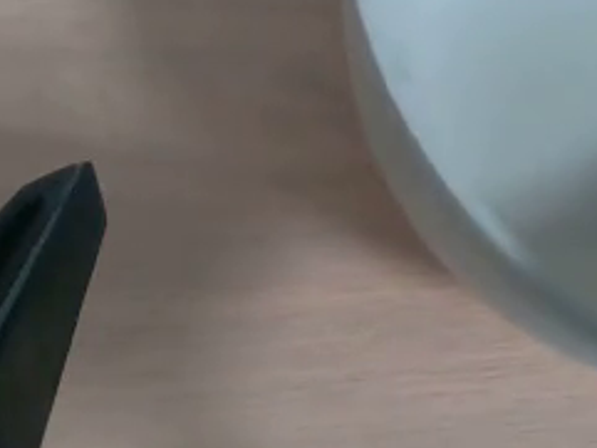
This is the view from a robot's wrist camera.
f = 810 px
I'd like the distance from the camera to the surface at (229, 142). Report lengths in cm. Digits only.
18.4
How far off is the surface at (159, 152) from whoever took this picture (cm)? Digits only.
18.0
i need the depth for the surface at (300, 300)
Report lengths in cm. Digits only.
17.8
